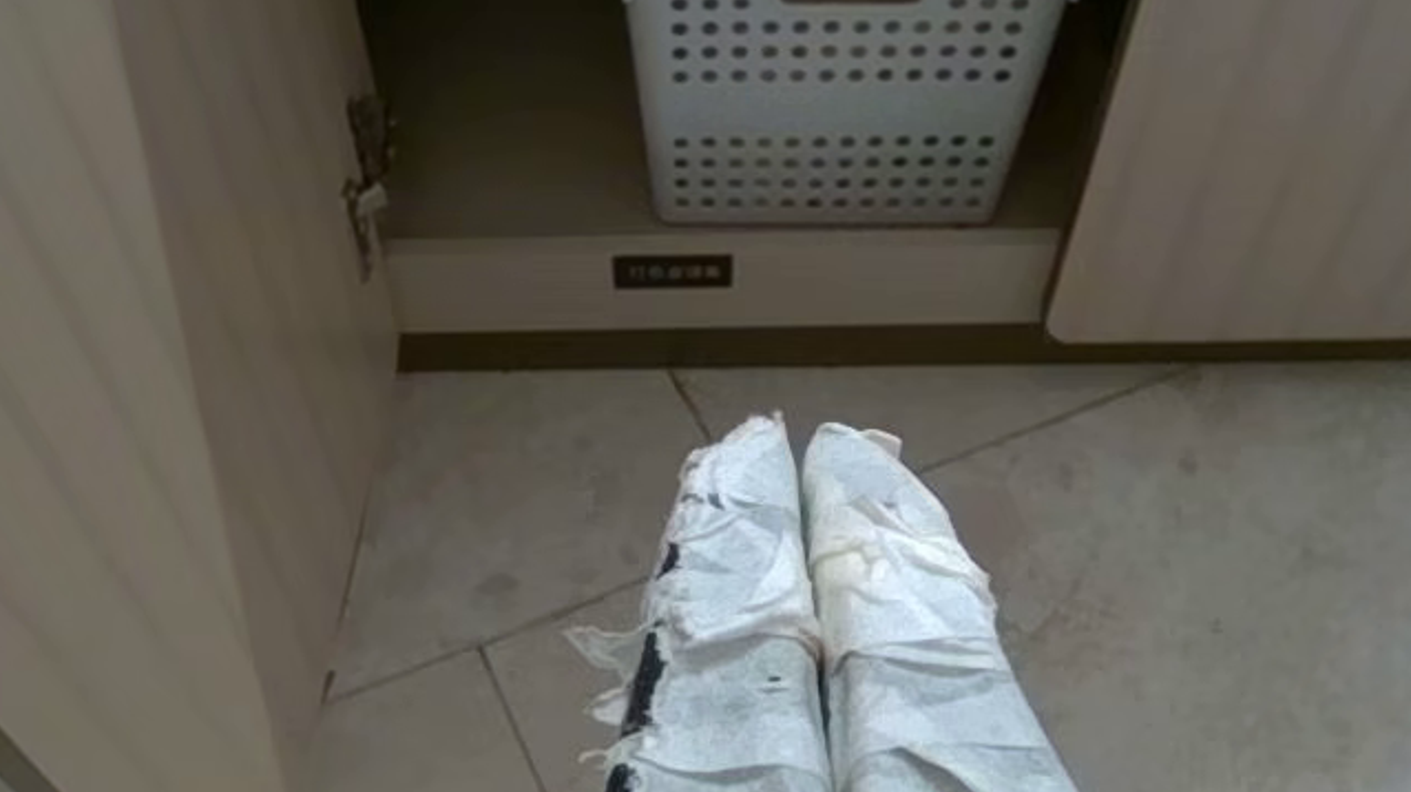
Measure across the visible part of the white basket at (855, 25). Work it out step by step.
True size ~ 23.4 cm
Endpoints: (635, 53), (1068, 0)
Size in pixels = sqrt((1068 - 635)**2 + (53 - 0)**2) = 436 px
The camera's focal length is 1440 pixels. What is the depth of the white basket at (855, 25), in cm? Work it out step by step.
Distance = focal length * true size / size in pixels = 1440 * 23.4 / 436 = 77.3 cm
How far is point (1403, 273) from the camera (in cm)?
84.2
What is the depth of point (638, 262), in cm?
85.6
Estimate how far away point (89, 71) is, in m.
0.46
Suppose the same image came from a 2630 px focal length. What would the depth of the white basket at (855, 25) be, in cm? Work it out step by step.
Distance = focal length * true size / size in pixels = 2630 * 23.4 / 436 = 141.2 cm
